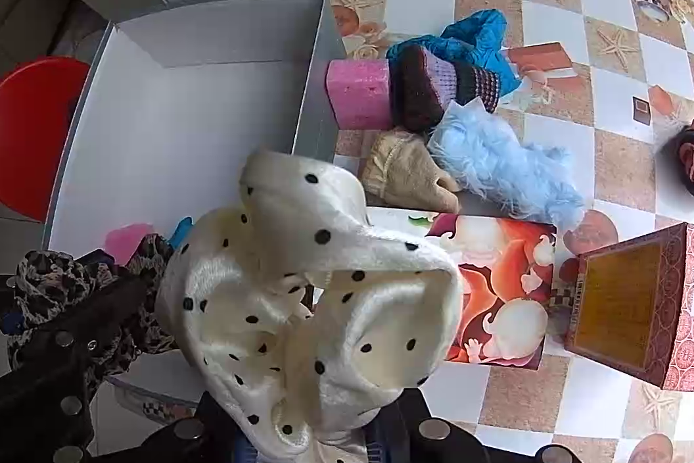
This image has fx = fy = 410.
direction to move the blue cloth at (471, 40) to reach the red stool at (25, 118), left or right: left
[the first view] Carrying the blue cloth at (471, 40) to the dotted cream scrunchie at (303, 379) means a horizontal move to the left in the frame.
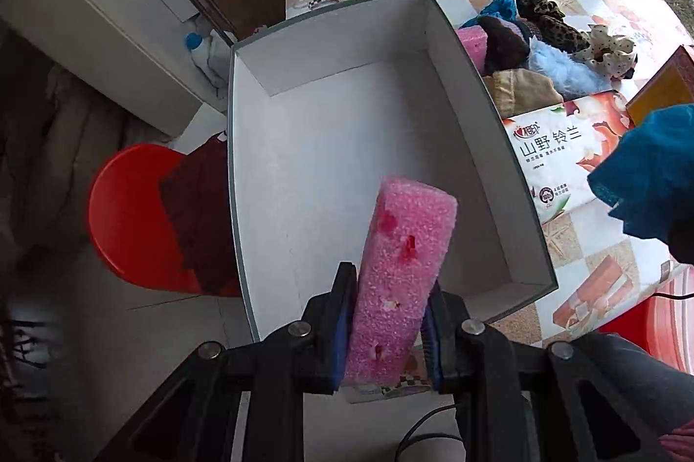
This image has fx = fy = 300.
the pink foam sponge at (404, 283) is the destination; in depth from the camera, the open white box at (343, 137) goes closer
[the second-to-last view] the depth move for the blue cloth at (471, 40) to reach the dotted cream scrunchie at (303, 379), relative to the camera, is closer
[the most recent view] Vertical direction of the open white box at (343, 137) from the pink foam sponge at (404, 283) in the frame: up
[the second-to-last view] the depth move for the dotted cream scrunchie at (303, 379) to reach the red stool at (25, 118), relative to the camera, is farther
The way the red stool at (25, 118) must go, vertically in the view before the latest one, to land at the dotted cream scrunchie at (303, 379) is down.
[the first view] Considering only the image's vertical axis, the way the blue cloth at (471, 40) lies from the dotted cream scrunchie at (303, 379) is up.
